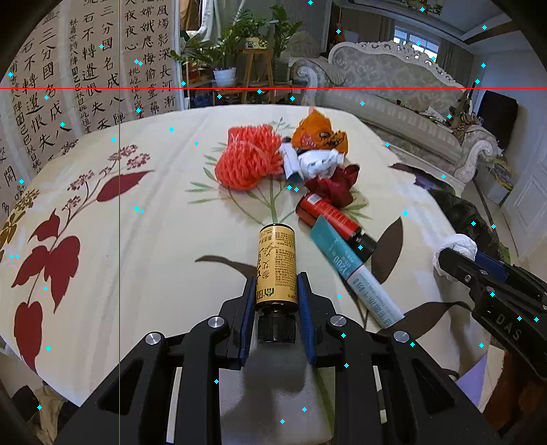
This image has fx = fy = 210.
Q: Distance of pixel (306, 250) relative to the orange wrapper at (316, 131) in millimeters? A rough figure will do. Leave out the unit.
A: 139
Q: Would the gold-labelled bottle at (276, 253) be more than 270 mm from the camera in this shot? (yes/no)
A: No.
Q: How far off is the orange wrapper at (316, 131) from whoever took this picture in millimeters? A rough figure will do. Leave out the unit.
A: 215
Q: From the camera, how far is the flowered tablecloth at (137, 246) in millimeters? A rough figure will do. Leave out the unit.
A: 149
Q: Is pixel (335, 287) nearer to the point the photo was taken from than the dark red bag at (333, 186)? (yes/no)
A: Yes.
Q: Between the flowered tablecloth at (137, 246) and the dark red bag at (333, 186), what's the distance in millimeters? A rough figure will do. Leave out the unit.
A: 175
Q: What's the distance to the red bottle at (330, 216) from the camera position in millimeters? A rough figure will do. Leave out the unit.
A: 155
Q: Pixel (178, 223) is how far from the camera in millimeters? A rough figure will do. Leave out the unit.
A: 169
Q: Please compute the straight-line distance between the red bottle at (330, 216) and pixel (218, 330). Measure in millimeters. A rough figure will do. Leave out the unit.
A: 116
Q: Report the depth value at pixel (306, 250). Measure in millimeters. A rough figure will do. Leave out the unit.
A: 159
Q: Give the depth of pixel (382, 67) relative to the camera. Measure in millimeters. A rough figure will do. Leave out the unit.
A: 1430
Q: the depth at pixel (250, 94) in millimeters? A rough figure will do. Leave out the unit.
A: 1233
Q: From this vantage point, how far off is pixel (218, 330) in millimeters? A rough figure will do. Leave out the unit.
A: 71
